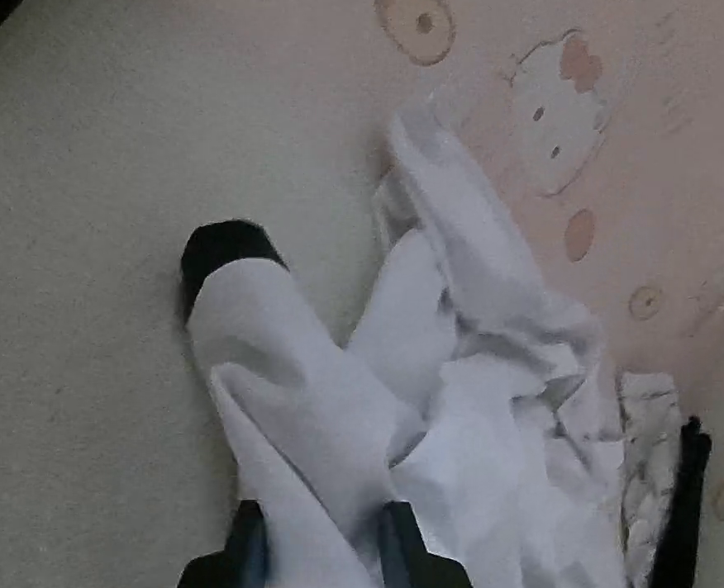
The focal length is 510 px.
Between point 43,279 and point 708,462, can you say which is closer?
point 43,279

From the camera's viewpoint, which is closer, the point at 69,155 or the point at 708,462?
the point at 69,155

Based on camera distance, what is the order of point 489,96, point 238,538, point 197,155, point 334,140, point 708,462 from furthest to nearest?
point 708,462 > point 489,96 > point 334,140 > point 197,155 > point 238,538

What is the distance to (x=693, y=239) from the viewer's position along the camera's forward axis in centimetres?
61.3

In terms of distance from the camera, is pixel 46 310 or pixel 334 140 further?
pixel 334 140

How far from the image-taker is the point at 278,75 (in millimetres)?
218

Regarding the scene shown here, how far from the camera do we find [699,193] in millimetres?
559

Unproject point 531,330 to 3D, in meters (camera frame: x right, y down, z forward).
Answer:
(0.088, 0.017, 0.254)

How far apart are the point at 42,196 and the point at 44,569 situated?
0.09 metres

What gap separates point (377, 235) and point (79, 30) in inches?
6.19

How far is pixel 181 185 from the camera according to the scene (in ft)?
0.51

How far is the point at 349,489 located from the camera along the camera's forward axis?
0.395 feet

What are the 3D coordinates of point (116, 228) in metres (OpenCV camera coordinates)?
(-0.068, -0.021, 0.132)

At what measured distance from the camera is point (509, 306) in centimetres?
24.3

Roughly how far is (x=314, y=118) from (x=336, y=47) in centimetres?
6.6

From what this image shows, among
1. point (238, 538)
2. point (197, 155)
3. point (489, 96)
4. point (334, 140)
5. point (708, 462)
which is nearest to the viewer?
point (238, 538)

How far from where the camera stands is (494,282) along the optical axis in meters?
0.24

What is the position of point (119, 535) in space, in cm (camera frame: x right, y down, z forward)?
(-5.8, 5.7, 10.2)

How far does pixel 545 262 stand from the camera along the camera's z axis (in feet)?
1.58

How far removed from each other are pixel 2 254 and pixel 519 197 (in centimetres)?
41.1

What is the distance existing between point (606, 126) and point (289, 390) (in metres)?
0.47

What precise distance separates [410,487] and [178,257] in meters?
0.10

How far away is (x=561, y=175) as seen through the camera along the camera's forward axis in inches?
18.35
